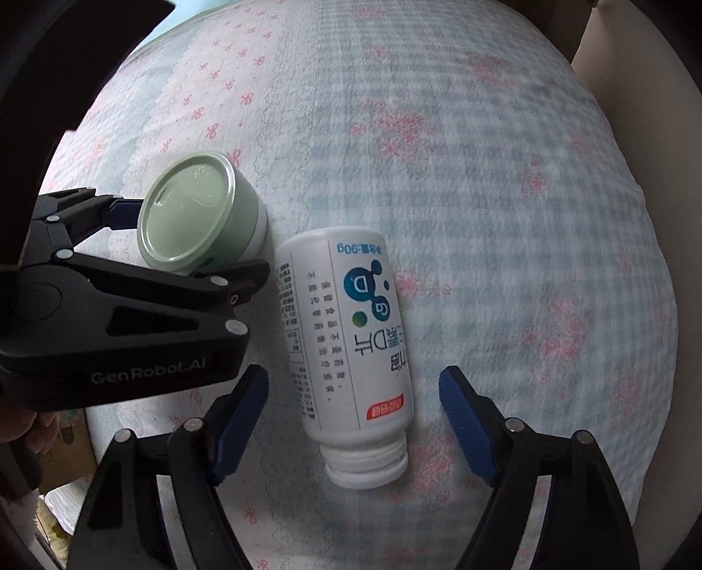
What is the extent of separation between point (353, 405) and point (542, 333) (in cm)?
11.1

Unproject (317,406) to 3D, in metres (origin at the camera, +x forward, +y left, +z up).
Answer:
(0.092, 0.013, -0.038)

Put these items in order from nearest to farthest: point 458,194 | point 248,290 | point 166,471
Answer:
point 166,471
point 248,290
point 458,194

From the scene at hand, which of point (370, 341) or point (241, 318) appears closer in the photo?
point (370, 341)

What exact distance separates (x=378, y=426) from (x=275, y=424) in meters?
0.072

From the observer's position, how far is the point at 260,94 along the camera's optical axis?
0.153 meters

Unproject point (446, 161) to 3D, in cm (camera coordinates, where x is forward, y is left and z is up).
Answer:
(13.6, -5.6, 8.2)

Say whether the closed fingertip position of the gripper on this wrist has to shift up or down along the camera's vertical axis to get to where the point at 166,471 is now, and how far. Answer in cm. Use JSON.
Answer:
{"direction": "down", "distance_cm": 1.7}

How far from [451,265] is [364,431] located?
90 millimetres

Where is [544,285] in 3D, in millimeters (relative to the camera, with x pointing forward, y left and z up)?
(123, -108, 8)

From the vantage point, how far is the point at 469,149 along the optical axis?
0.443ft

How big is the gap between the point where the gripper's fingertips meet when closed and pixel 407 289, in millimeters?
50

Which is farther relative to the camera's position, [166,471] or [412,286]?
[412,286]

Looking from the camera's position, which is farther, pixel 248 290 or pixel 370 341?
pixel 248 290

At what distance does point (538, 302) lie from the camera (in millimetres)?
123

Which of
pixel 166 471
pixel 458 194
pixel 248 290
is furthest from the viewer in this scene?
pixel 458 194

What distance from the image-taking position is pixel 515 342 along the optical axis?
123mm

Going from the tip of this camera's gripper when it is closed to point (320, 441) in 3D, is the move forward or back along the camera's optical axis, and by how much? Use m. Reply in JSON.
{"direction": "back", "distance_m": 0.035}

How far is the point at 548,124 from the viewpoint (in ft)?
0.434

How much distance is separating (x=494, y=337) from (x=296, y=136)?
6.57 inches

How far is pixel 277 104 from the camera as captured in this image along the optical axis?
150mm

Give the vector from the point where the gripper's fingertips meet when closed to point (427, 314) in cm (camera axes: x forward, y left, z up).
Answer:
(0.0, -3.6, 2.9)

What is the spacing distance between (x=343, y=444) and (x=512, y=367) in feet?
0.314

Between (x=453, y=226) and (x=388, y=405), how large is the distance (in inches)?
3.78

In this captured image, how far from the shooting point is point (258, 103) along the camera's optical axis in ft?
0.499

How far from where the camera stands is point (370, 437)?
0.088m

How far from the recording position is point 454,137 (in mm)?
137
